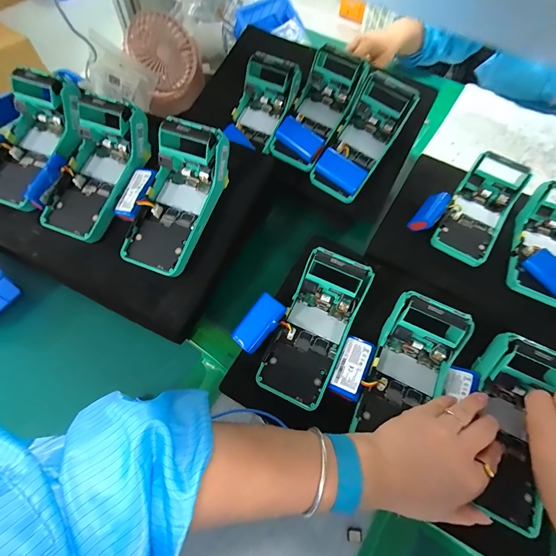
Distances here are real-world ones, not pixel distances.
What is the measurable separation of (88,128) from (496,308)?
584mm

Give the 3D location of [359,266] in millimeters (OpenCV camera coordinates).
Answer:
(93, -14, 354)

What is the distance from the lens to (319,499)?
9.36 inches

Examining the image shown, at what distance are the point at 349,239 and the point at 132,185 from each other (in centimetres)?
29.6

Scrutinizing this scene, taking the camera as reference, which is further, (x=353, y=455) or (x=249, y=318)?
(x=249, y=318)

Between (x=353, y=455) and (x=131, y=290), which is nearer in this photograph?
(x=353, y=455)

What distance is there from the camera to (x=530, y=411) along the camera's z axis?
0.948 ft

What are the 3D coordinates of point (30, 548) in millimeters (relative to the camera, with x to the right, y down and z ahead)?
(-123, 134, 154)

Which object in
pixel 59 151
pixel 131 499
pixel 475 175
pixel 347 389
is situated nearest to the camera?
pixel 131 499

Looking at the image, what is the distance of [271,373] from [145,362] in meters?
0.241

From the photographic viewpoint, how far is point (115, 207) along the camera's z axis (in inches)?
14.56

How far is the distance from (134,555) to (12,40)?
138.2cm

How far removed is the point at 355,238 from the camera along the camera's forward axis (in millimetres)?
459

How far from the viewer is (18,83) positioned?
0.352 metres

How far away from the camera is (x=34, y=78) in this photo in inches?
13.83

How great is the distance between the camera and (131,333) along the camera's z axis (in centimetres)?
44.5

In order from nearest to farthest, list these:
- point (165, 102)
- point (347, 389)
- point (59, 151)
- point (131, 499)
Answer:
point (131, 499)
point (347, 389)
point (59, 151)
point (165, 102)

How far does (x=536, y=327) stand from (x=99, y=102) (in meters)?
0.614

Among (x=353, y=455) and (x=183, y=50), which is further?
(x=183, y=50)

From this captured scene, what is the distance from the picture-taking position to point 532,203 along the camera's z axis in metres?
0.446

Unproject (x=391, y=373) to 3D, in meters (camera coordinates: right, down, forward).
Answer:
(0.128, 0.108, 0.350)

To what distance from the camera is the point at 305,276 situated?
1.193 ft

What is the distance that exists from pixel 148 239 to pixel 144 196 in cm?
5.2
